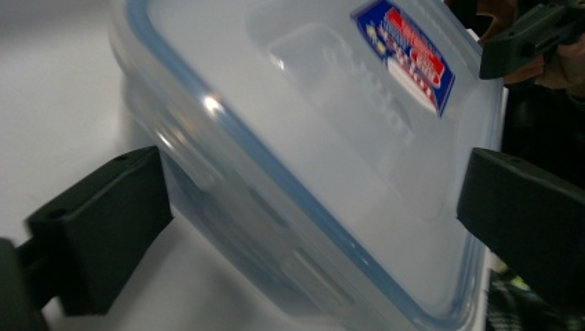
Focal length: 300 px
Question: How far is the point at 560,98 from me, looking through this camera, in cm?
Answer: 37.6 cm

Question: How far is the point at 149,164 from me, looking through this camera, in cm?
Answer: 7.9 cm

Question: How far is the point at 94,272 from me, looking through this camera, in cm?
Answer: 6.1 cm

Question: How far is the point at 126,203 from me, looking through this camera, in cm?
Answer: 7.0 cm

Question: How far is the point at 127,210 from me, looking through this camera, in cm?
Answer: 7.1 cm

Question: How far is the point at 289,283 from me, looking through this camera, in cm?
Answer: 11.2 cm

